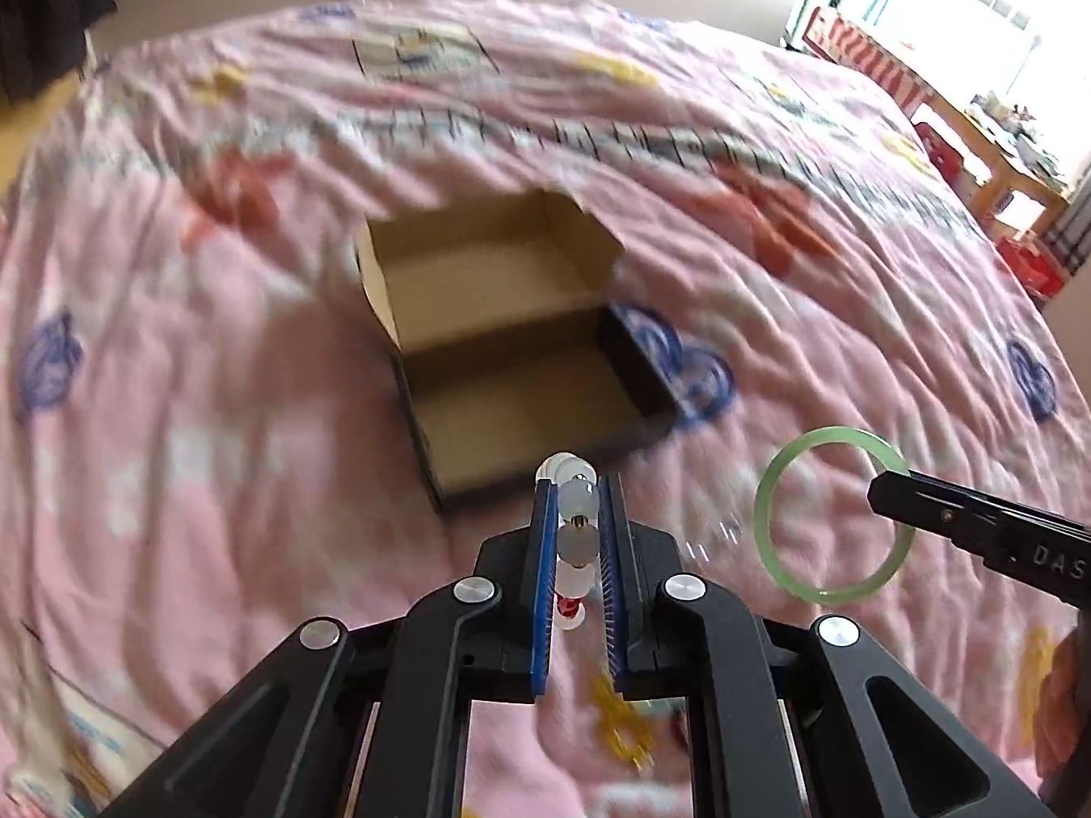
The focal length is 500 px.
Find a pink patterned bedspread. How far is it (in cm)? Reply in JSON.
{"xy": [174, 461], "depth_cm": 24.7}
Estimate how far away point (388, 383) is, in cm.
31.2
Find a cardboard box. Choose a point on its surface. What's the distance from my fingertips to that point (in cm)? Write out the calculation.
Where the fingertips would meet: at (572, 506), depth ≈ 13.1 cm
Cardboard box: at (516, 362), depth ≈ 33.9 cm
Ahead = object depth - fingertip depth = 33.9 - 13.1 = 20.8 cm
Right of the fingertips ≈ -3.9 cm
Down from the fingertips ≈ -4.4 cm
Total distance = √(ahead² + right² + down²) = √(20.8² + (-3.9)² + (-4.4)²) = 21.6 cm
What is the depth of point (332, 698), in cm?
5.1
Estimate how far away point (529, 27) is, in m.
0.622
